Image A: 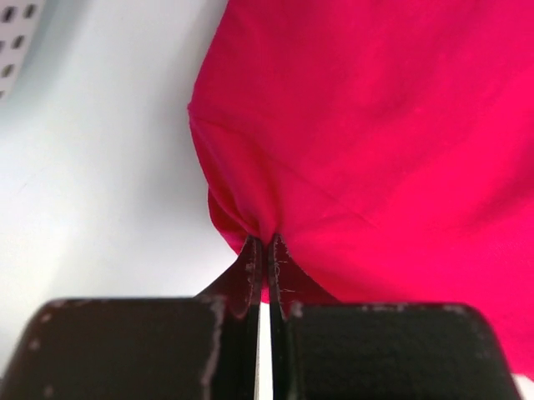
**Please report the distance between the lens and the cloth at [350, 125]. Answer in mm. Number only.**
136

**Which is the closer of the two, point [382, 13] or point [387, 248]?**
point [382, 13]

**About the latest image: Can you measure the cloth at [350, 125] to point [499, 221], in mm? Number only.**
85

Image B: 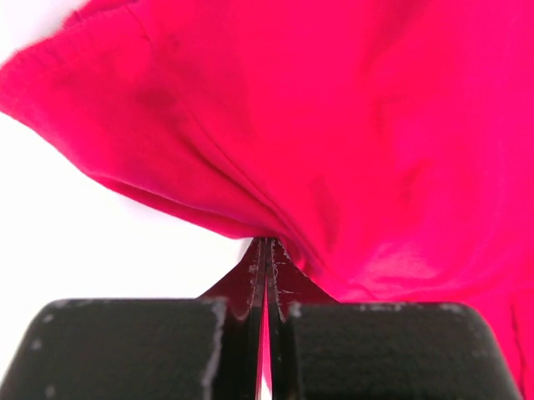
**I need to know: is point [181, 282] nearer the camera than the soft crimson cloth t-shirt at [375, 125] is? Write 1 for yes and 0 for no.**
0

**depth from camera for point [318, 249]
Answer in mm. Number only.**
144

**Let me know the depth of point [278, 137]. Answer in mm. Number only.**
128

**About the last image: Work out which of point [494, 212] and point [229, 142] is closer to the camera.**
point [229, 142]

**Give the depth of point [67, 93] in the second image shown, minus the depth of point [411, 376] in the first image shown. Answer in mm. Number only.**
85

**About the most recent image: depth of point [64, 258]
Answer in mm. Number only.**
166

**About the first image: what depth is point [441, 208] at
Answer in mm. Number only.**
150

